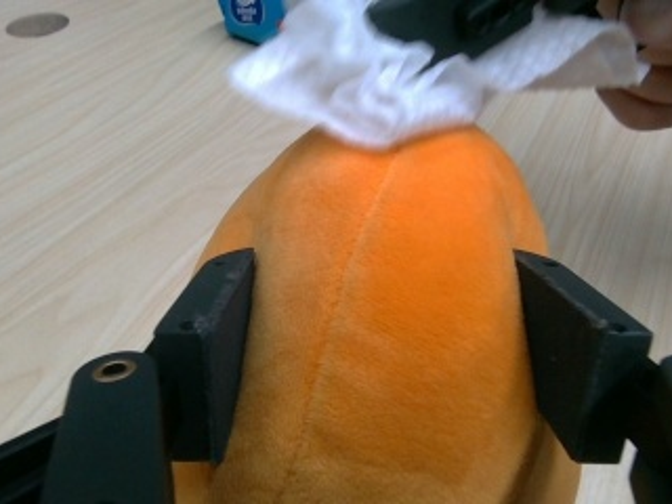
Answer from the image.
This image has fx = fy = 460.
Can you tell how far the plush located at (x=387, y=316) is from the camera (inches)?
roughly 3 in

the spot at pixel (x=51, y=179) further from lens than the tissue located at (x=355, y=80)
yes

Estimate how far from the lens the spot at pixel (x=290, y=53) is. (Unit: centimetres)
roughly 11 cm

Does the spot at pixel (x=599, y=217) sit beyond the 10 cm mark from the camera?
yes

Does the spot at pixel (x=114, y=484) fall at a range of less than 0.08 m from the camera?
yes

